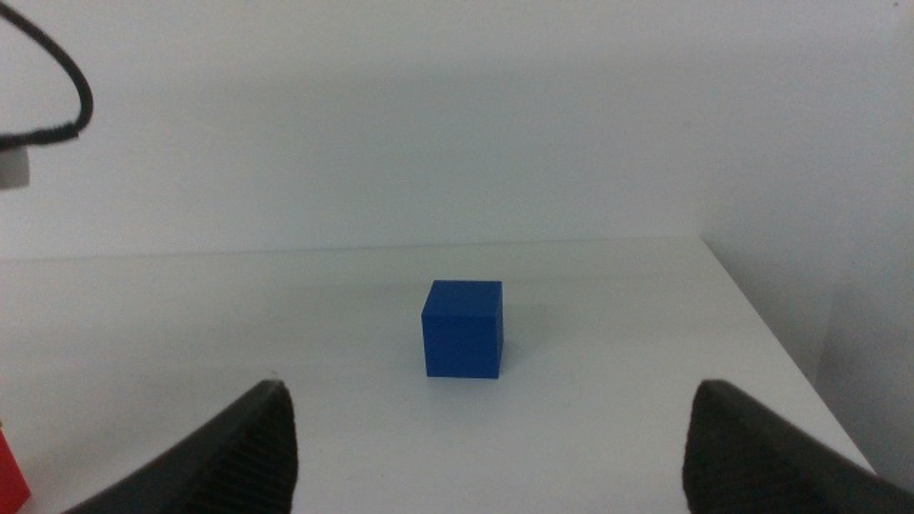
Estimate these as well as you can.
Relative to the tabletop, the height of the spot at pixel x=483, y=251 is 0.000 meters.
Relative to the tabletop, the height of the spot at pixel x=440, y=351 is 0.022 meters.
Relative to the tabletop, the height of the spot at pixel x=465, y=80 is 0.162 meters.
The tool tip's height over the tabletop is 0.184 meters.
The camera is 0.263 meters above the tabletop.
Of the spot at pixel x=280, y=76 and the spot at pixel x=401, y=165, the spot at pixel x=280, y=76 is higher.
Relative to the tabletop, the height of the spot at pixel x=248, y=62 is 0.185 meters.
